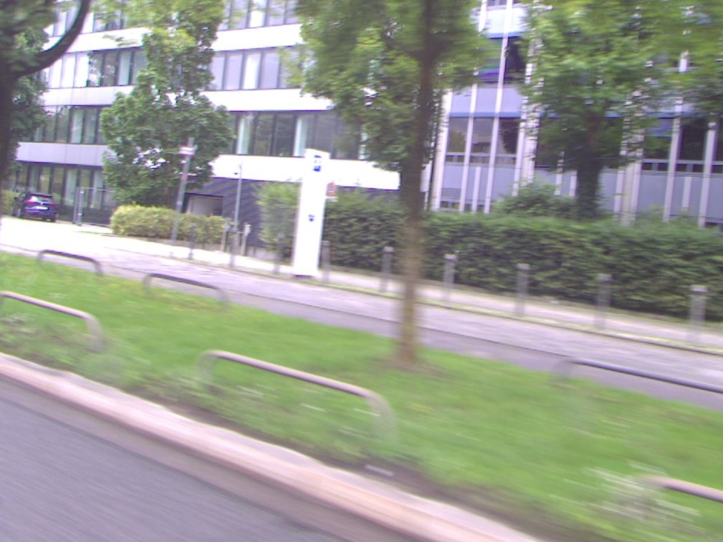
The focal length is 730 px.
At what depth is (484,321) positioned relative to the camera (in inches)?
467

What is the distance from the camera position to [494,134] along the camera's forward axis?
2883 centimetres

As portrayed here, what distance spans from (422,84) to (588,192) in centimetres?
1391

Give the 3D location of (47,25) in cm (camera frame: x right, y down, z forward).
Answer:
(-496, -377, 1211)

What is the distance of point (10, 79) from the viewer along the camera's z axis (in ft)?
41.1

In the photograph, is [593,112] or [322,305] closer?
[322,305]

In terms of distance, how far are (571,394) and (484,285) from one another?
490 inches

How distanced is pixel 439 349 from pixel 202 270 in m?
9.11

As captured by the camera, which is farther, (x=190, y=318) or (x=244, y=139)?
(x=244, y=139)

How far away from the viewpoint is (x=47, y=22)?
12.1 metres

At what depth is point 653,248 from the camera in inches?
631

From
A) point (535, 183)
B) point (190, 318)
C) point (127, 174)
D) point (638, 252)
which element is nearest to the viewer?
point (190, 318)

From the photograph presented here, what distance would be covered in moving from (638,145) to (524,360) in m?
14.1

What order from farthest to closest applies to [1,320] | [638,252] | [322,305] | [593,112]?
[593,112] > [638,252] > [322,305] > [1,320]

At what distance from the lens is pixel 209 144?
3191cm

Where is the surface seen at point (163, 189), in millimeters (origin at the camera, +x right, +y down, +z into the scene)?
(-8554, -3417, 32823)

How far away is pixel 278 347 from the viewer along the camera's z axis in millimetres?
8038

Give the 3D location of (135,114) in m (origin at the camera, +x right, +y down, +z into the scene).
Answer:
(-9.22, -6.23, 31.06)

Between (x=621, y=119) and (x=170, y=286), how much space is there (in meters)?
14.7

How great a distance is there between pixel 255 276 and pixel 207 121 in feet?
54.8

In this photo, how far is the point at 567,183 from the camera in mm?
23944

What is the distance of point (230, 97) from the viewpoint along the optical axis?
3903 centimetres

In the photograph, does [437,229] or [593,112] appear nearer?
[593,112]
